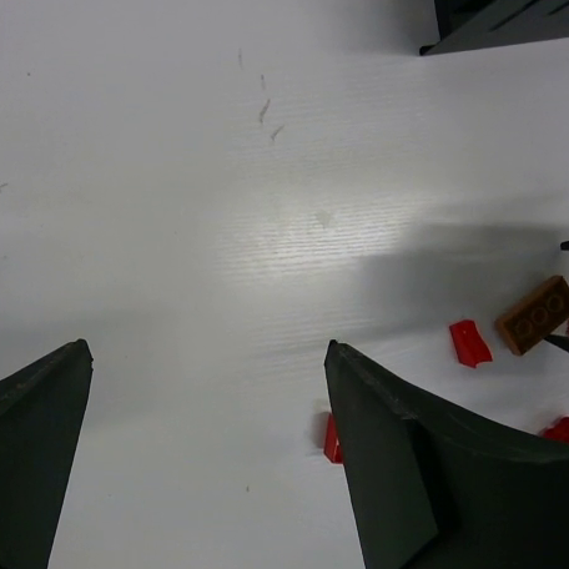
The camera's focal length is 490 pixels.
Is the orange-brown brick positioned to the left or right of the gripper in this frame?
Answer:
Right
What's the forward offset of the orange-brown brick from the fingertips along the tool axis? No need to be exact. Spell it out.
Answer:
One hundred forty-eight millimetres
